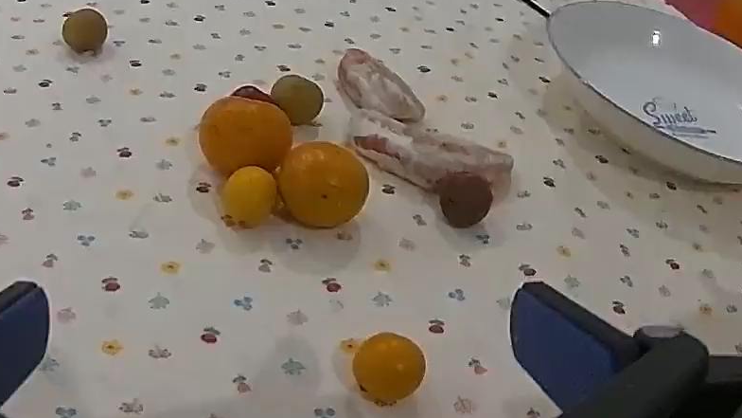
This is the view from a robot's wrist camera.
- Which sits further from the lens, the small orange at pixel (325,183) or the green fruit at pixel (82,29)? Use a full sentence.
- For the green fruit at pixel (82,29) versus the small orange at pixel (325,183), the deeper object is the green fruit.
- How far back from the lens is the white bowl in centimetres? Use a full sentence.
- The camera's distance to the white bowl comes out to 45.8 cm.
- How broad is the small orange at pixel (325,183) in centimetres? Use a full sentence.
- To fit around the small orange at pixel (325,183), the fingers should spread 3.9 cm.
